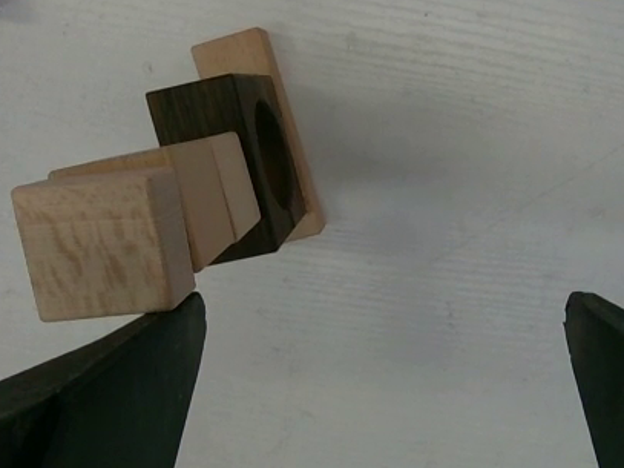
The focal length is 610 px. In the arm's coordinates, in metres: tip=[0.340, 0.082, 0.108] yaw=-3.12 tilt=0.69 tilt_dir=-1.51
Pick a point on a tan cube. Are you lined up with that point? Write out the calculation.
Tan cube: pixel (103, 237)
Spot straight below the gripper: (400, 208)
Error right in the picture ~ -0.057 m
Error up in the picture ~ 0.018 m (as if seen from straight overhead; perspective puts the point's pixel below the landing spot)
Picture right, in the arm's axes = (cos(yaw), sin(yaw)) = (cos(-3.12), sin(-3.12)) = (-1.000, -0.022)
Picture up, in the arm's axes = (-sin(yaw), cos(yaw)) = (0.022, -1.000)
Move = error right * picture right + error up * picture up = -0.057 * (-1.000, -0.022) + 0.018 * (0.022, -1.000) = (0.057, -0.017) m
New position = tip + move = (0.340, 0.082) + (0.057, -0.017) = (0.397, 0.065) m
Length of the move = sqrt(0.057**2 + (-0.017)**2) = 0.059 m
Lined up (within 0.02 m)? 0.059 >= 0.02, so no
